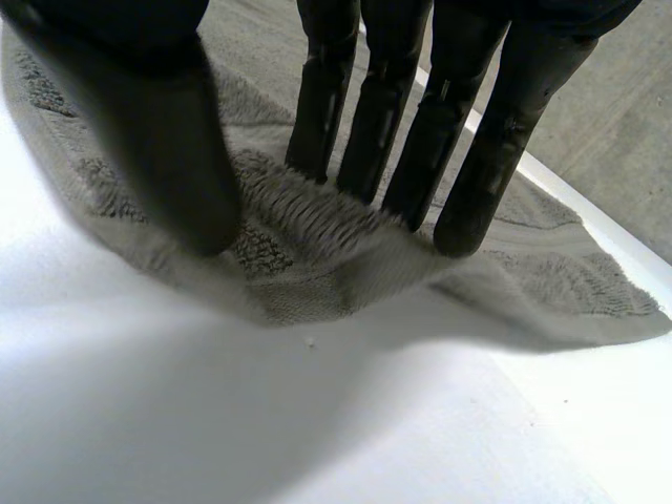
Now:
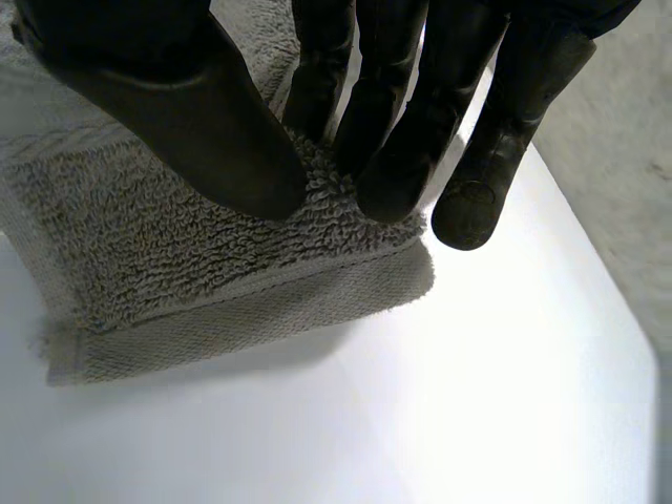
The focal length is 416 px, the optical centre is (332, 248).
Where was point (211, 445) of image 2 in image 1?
out of view
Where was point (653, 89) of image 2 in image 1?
out of view
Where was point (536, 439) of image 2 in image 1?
out of view
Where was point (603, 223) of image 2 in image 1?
out of view
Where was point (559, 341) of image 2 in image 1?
out of view
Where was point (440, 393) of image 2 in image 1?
out of view
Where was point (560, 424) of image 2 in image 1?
out of view
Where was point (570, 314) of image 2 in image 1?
out of view
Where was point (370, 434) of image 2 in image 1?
out of view
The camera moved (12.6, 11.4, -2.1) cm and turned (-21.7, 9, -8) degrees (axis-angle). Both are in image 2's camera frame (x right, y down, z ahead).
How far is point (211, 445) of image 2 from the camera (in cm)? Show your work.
In image 1: out of view, so can't triangulate
Depth ~ 15.3 cm
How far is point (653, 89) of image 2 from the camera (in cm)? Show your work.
In image 1: out of view, so can't triangulate
Depth ~ 50.6 cm
